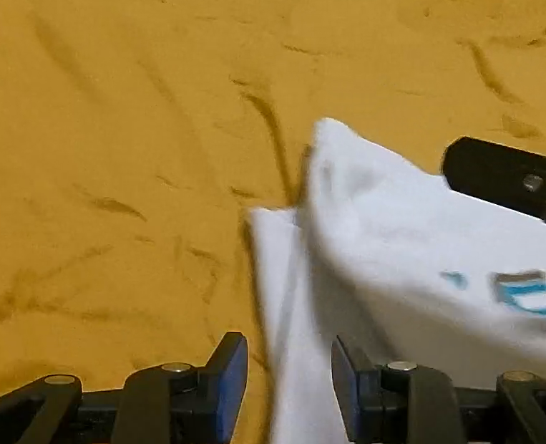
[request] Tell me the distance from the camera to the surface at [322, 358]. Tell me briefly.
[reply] That's 0.281 metres.
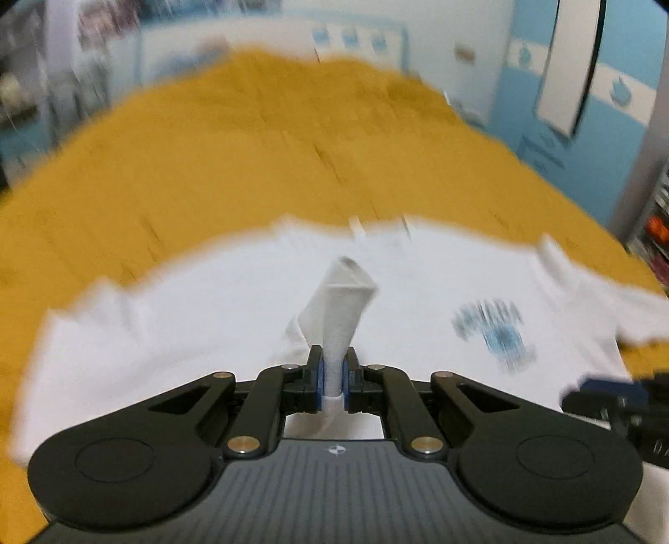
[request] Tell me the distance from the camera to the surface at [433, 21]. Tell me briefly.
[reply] That's 1.317 metres.
